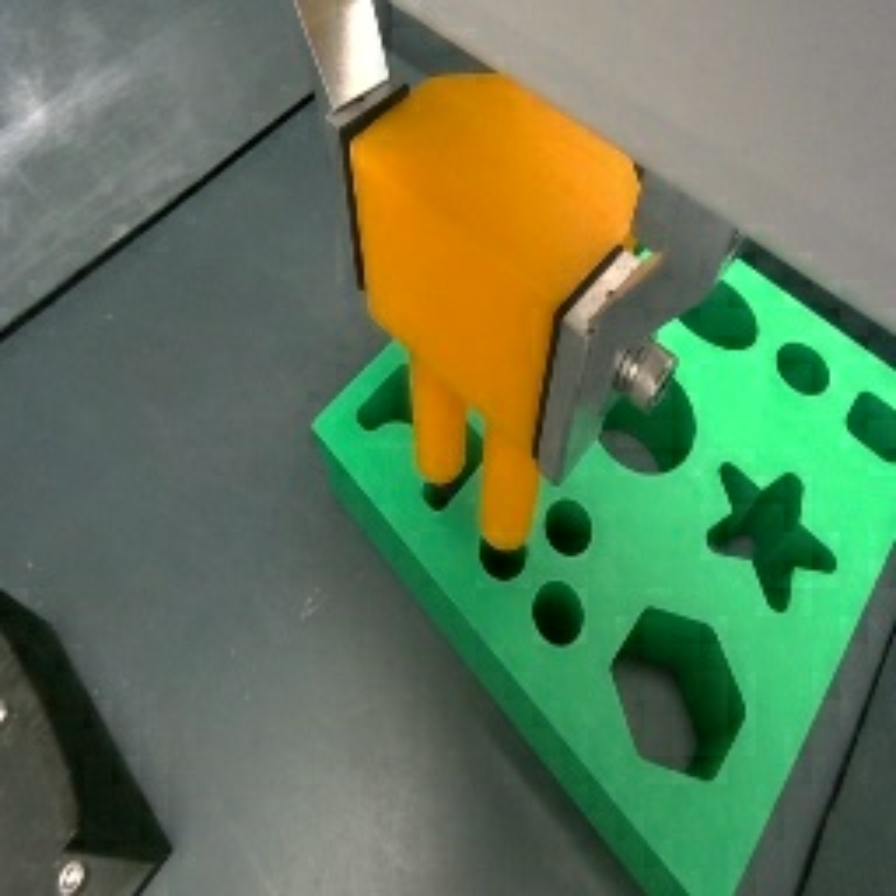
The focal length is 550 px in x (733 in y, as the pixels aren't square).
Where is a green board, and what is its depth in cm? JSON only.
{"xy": [778, 456], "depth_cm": 26.4}
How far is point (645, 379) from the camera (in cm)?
11.9
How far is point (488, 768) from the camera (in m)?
0.257
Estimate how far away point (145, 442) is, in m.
0.336
